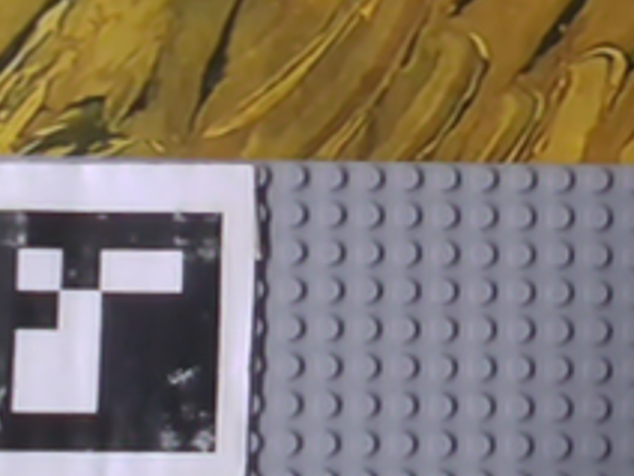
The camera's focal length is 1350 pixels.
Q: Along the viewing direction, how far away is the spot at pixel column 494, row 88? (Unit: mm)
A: It's about 286 mm away.
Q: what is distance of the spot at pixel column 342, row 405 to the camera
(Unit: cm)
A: Maybe 28.0 cm.
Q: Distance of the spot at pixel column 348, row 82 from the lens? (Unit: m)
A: Depth: 0.291 m.
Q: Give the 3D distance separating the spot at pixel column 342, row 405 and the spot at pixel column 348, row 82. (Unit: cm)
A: Straight line: 6.9 cm.
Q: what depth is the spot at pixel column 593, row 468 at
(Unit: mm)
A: I'd estimate 269 mm.
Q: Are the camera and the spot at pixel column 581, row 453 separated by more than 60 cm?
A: no
